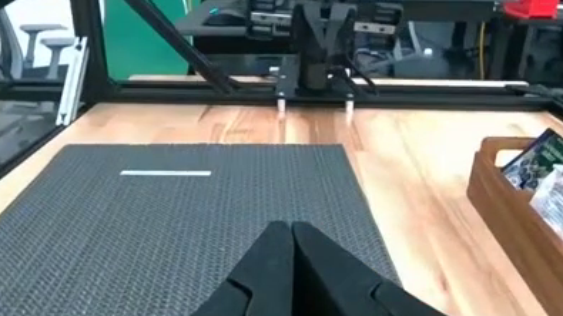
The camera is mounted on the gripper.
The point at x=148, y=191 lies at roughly 17.8 inches from the camera.
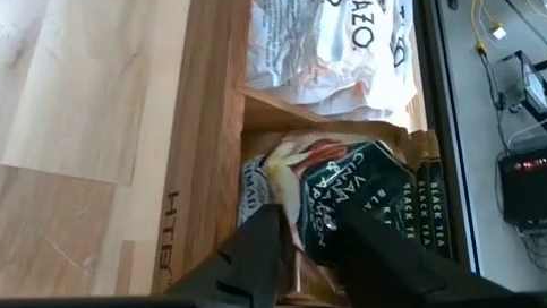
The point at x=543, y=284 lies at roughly 86.6 inches from the camera.
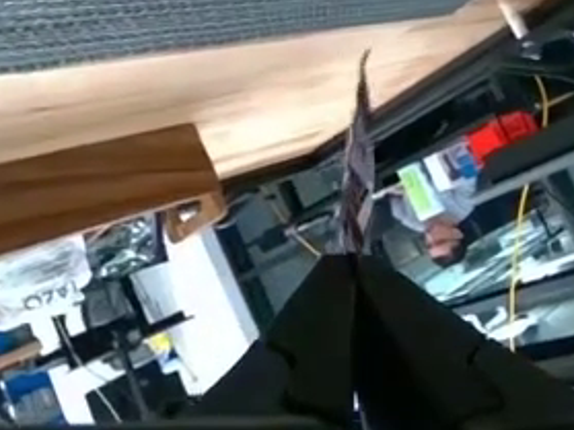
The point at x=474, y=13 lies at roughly 18.9 inches from the camera.
